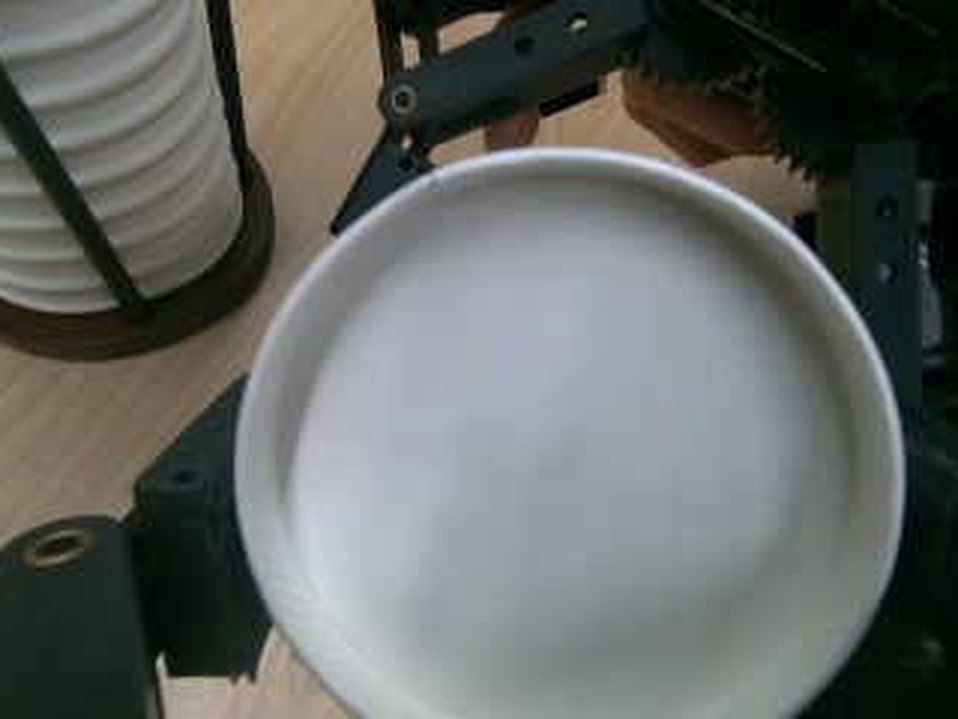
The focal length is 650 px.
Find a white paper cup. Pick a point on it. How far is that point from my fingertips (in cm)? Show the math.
Where the fingertips would meet: at (535, 402), depth ≈ 11.4 cm
White paper cup: at (570, 435), depth ≈ 7.1 cm
Forward = object depth − fingertip depth = 7.1 − 11.4 = -4.3 cm
Right of the fingertips ≈ 0.0 cm
Down from the fingertips ≈ 0.1 cm
Distance = √(forward² + right² + down²) = √((-4.3)² + 0.0² + 0.1²) = 4.3 cm
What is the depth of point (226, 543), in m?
0.071
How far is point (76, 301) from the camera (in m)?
0.190
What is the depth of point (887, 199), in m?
0.105
